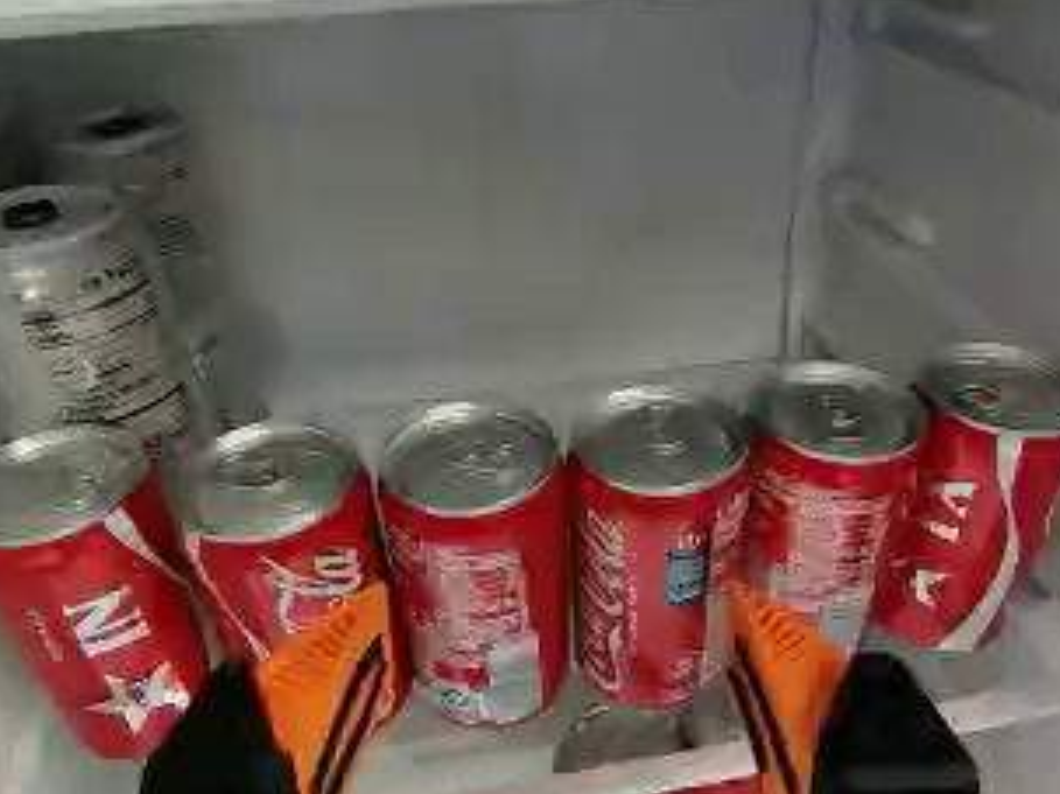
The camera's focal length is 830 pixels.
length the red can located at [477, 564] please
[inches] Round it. about 4in
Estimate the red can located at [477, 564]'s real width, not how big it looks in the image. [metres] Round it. about 0.05m
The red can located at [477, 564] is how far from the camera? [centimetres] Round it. about 24cm
